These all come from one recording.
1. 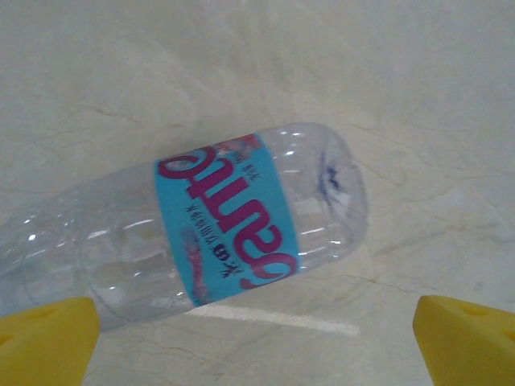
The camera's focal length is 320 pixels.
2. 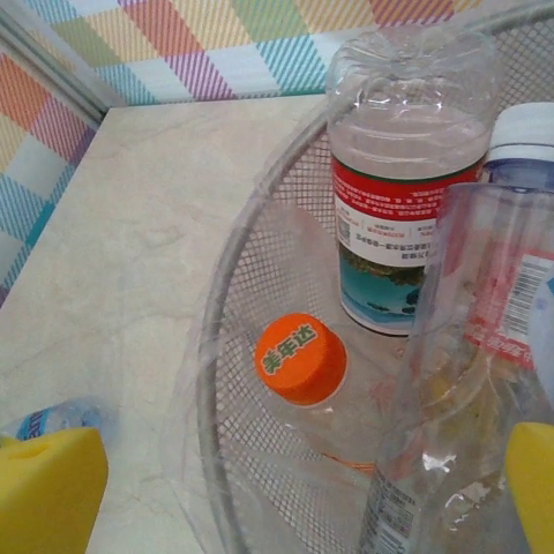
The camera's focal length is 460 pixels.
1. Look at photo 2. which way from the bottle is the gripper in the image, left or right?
Left.
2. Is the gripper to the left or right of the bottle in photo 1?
Right.
